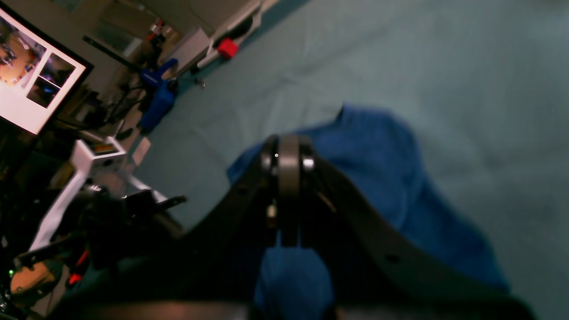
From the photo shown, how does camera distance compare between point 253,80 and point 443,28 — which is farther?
point 253,80

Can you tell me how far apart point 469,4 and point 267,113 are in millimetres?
269

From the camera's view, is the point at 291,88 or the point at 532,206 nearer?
the point at 532,206

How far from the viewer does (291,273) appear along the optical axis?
254mm

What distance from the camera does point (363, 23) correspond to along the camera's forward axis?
35.0 centimetres

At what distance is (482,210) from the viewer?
182 millimetres

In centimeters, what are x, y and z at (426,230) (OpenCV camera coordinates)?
(10.2, 5.0, 18.8)

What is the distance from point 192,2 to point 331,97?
59.1cm

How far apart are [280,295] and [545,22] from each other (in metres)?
0.326

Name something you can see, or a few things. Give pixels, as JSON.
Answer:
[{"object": "shirt", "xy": [382, 167]}]

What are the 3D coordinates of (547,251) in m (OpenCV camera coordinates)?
(0.158, 0.055, 0.152)

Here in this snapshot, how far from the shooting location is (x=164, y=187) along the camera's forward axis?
50.9 centimetres

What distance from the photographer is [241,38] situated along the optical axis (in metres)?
0.588

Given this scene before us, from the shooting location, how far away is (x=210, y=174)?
0.429 metres

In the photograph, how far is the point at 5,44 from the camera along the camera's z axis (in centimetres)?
71.0

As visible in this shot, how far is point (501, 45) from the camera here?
0.726ft

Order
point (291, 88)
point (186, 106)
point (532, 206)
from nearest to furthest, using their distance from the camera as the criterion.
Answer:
1. point (532, 206)
2. point (291, 88)
3. point (186, 106)

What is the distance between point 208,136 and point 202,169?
6.8cm
